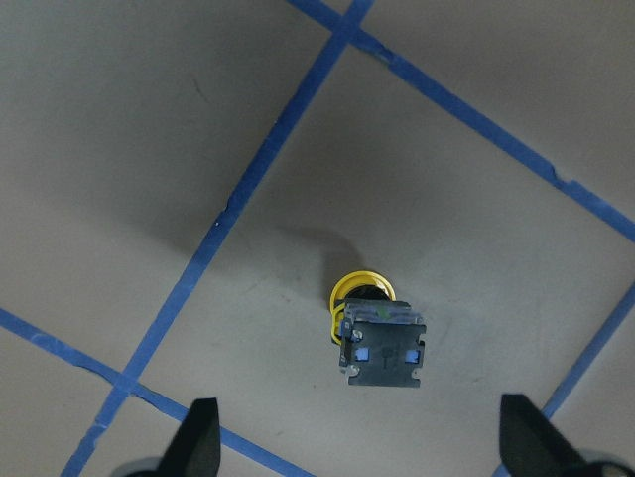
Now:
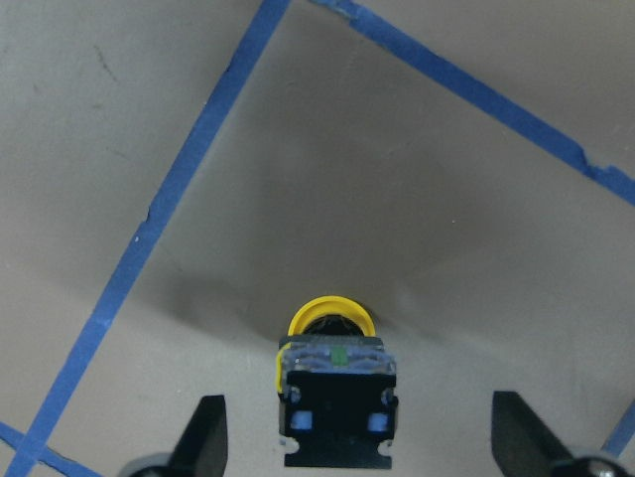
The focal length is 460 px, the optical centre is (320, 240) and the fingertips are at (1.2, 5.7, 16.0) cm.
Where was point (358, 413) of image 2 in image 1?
[399, 350]
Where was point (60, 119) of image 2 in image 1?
[161, 129]
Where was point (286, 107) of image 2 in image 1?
[336, 128]
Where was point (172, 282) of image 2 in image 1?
[242, 258]
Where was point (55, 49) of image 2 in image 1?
[159, 75]
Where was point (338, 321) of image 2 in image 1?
[374, 290]
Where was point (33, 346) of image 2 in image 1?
[131, 305]
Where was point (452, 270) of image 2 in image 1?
[452, 255]
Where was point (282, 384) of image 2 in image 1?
[343, 331]
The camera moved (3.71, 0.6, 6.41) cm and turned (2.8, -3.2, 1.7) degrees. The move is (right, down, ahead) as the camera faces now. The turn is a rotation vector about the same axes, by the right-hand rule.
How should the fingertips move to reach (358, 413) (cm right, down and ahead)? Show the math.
Match in image 1: (399, 350)
Lens distortion: small
Without the rotation = (399, 350) rotated by (-2.8, 3.2, -1.7) degrees = (431, 373)
Disparity in x = 431 − 358 = 73 px
Pixels from centre = 431 − 320 = 111 px
Depth = (focal length × move right − pixels from centre × move ahead) ÷ disparity = (460 × 3.71 − 111 × 6.41) ÷ 73 = (1706.6 − 711.51) ÷ 73 = 995.09 ÷ 73 = 13.6 cm
Right of the camera = (x − centre x) × depth ÷ focal length = (358 − 320) × 13.6 ÷ 460 = 1.1 cm
Down from the camera = (y − centre y) × depth ÷ focal length = (413 − 240) × 13.6 ÷ 460 = 5.1 cm
Offset = (right, down, depth) − fingertips = (1.1, 5.1, 13.6) − (1.2, 5.7, 16.0) = (-0.1, -0.6, -2.4) cm
Between the fingers? yes
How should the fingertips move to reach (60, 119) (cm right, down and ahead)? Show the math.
Match in image 1: (161, 129)
Lens distortion: small
Without the rotation = (161, 129) rotated by (-2.8, 3.2, -1.7) degrees = (188, 158)
Disparity in x = 188 − 60 = 128 px
Pixels from centre = 188 − 320 = -132 px
Depth = (focal length × move right − pixels from centre × move ahead) ÷ disparity = (460 × 3.71 − (-132) × 6.41) ÷ 128 = (1706.6 − (-846.12)) ÷ 128 = 2552.72 ÷ 128 = 19.9 cm
Right of the camera = (x − centre x) × depth ÷ focal length = (60 − 320) × 19.9 ÷ 460 = -11.2 cm
Down from the camera = (y − centre y) × depth ÷ focal length = (119 − 240) × 19.9 ÷ 460 = -5.2 cm
Offset = (right, down, depth) − fingertips = (-11.2, -5.2, 19.9) − (1.2, 5.7, 16.0) = (-12.4, -10.9, 3.9) cm
Between the fingers? no
